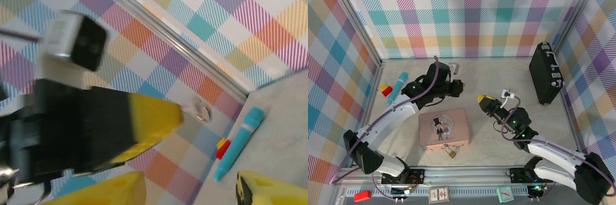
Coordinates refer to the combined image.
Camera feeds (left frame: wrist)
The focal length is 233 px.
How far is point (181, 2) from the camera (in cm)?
74.8
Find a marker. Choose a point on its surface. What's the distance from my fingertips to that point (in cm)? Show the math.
Where the fingertips would meet: at (190, 183), depth ≈ 9.3 cm
Marker: at (239, 142), depth ≈ 64.4 cm
Ahead = object depth - fingertip depth = 64.4 - 9.3 = 55.1 cm
Right of the fingertips ≈ 14.6 cm
Down from the fingertips ≈ 9.5 cm
Total distance = sqrt(ahead^2 + right^2 + down^2) = sqrt(55.1^2 + 14.6^2 + 9.5^2) = 57.8 cm
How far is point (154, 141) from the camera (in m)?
0.168
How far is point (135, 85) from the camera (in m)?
0.801
